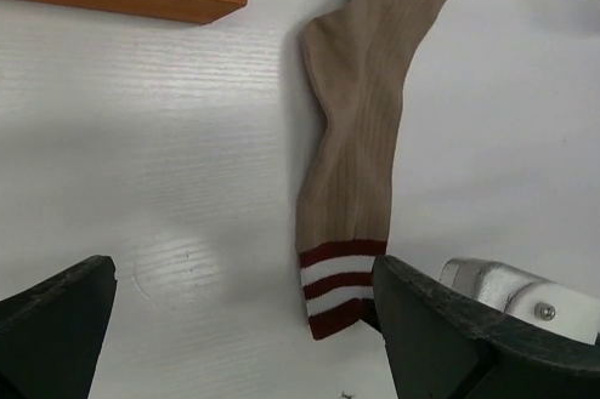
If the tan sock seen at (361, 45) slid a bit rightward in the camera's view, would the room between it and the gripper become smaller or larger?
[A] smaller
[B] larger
[B]
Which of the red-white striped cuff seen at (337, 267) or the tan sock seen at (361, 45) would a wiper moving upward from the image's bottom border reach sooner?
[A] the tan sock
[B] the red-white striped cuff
[B]
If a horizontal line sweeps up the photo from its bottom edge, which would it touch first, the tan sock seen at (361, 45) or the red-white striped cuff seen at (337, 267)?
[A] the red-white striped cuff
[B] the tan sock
[A]
